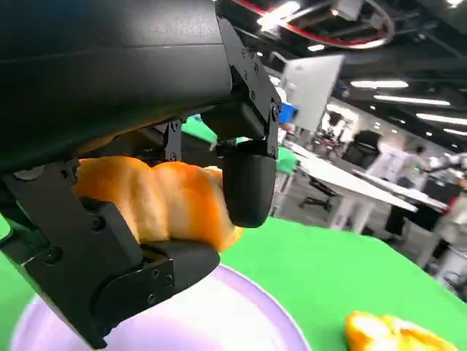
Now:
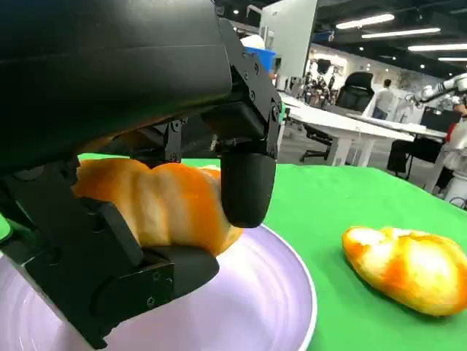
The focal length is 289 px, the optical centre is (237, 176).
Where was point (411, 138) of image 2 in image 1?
[412, 208]
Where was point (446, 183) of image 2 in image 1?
[440, 252]
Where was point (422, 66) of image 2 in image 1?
[427, 133]
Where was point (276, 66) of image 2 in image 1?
[293, 117]
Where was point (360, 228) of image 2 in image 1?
[364, 314]
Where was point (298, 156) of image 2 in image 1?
[298, 201]
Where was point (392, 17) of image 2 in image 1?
[406, 85]
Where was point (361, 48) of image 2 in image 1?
[373, 107]
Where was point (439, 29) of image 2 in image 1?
[448, 103]
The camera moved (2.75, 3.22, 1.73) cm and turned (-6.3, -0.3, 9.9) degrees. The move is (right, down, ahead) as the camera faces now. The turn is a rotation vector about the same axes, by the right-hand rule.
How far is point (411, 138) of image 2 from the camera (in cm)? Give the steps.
Match in image 1: (412, 208)
Lens distortion: small
Corrected for the turn = (412, 208) rotated by (6.3, 0.3, -9.9) degrees = (414, 146)
Parallax in y = 146 - 138 = 8 px, too small to triangulate
Estimated depth ~ 130.5 cm
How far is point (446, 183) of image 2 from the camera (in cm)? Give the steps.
Match in image 1: (440, 252)
Lens distortion: small
Corrected for the turn = (440, 252) rotated by (6.3, 0.3, -9.9) degrees = (446, 184)
Parallax in y = 184 - 183 = 1 px, too small to triangulate
Estimated depth ~ 248.2 cm
